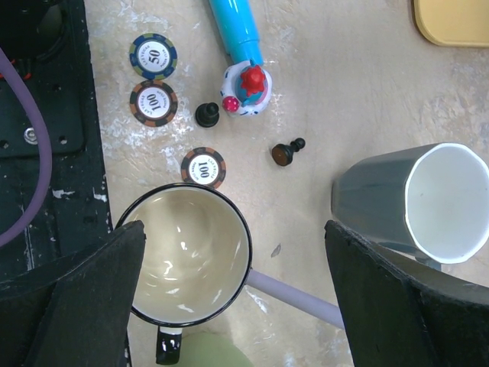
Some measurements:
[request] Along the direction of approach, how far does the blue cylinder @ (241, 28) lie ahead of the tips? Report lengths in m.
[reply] 0.202 m
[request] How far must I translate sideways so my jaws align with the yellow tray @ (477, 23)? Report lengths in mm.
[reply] 280 mm to the right
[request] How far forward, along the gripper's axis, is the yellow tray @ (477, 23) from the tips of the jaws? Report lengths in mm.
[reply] 314 mm
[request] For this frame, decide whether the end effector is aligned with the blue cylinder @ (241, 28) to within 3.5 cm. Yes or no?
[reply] yes
